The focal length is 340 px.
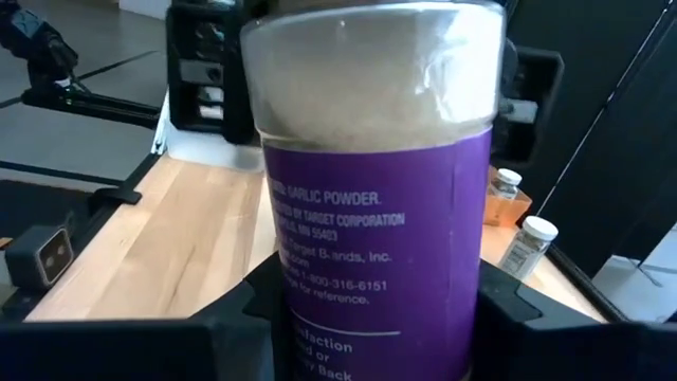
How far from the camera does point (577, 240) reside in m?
1.739

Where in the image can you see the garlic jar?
[370,212]

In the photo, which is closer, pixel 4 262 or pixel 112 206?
pixel 4 262

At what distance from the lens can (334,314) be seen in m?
0.062

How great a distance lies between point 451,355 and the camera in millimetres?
66

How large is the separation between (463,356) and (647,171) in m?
2.031

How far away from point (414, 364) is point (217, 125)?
150mm

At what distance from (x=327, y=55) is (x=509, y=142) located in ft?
0.521

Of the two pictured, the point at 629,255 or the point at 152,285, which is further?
the point at 629,255

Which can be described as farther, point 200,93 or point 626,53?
point 626,53

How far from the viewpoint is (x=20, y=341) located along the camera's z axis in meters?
0.035

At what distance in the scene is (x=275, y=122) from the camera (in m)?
0.059

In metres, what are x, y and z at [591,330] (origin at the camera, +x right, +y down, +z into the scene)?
(0.033, 0.018, 0.044)

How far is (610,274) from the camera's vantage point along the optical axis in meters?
2.382

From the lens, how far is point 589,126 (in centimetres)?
142.7

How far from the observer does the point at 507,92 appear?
154 millimetres

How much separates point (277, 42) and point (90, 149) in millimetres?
2469

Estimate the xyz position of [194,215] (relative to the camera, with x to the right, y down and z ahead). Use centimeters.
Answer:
(-21.0, 3.4, 48.9)
